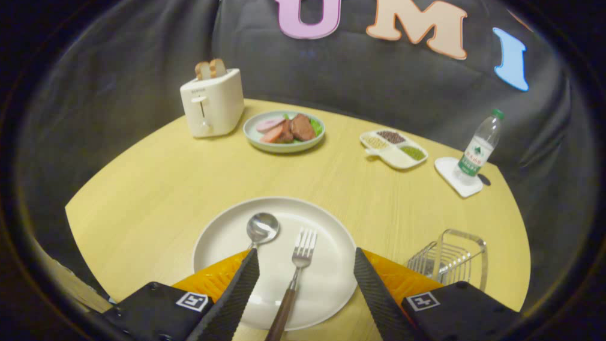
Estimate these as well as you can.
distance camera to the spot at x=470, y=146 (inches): 14
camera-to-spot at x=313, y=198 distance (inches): 13
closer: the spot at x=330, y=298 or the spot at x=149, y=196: spot at x=330, y=298
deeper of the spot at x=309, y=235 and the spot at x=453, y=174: spot at x=453, y=174
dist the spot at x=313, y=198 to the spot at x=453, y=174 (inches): 15
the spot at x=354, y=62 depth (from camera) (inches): 22
